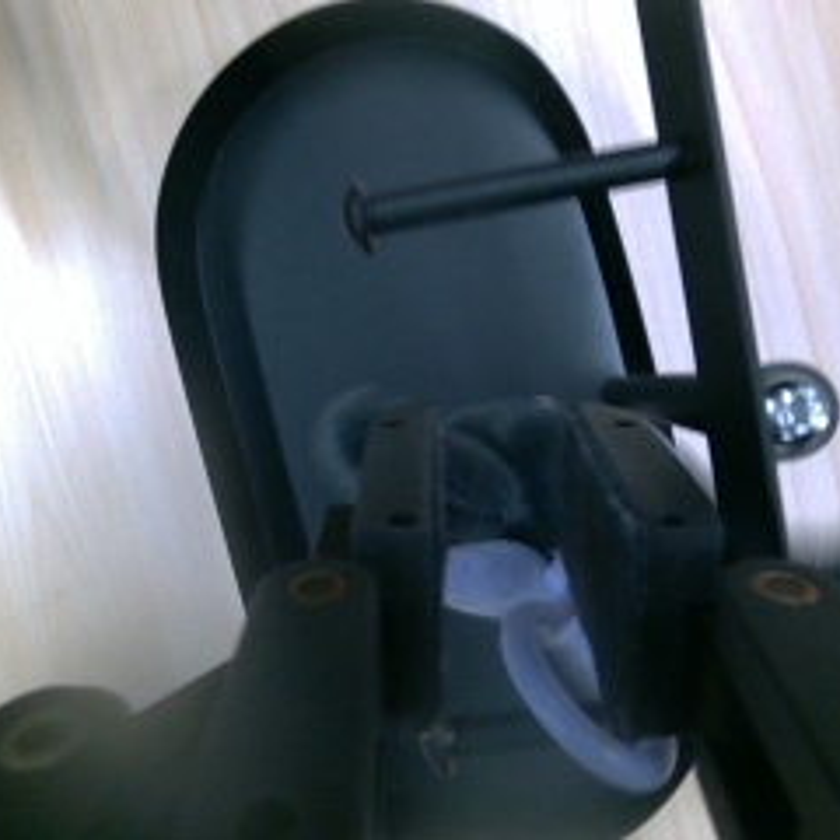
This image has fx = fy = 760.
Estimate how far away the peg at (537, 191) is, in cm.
9.2
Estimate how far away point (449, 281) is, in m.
0.28
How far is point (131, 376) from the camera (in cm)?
29.6
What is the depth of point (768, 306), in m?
0.27
